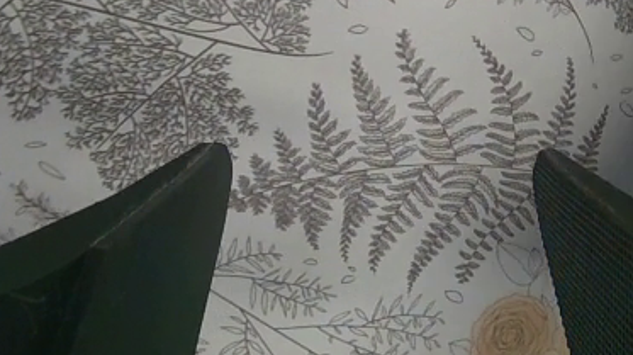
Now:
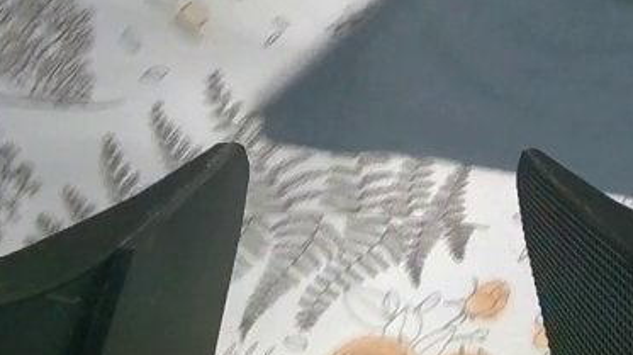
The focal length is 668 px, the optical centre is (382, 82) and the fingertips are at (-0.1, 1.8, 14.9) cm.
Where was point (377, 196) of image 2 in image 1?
[526, 152]
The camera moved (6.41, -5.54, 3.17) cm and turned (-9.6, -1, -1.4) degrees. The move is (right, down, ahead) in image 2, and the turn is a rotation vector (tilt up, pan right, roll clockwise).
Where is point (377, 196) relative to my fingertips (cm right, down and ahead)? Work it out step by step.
Match in image 1: (526, 152)
Lens distortion: small
Corrected for the turn = (526, 152) rotated by (9.6, 1, 1.4) degrees = (537, 43)
Disparity in x = 537 − 377 = 160 px
Pixels from centre = 537 − 382 = 155 px
Depth = (focal length × move right − pixels from centre × move ahead) ÷ disparity = (668 × 6.41 − 155 × 3.17) ÷ 160 = (4281.88 − 491.35) ÷ 160 = 3790.53 ÷ 160 = 23.7 cm
Right of the camera = (x − centre x) × depth ÷ focal length = (377 − 382) × 23.7 ÷ 668 = -0.2 cm
Down from the camera = (y − centre y) × depth ÷ focal length = (196 − 82) × 23.7 ÷ 668 = 4.0 cm
Offset = (right, down, depth) − fingertips = (-0.2, 4.0, 23.7) − (-0.1, 1.8, 14.9) = (-0.1, 2.2, 8.8) cm
Is that point where the fingertips would close? no
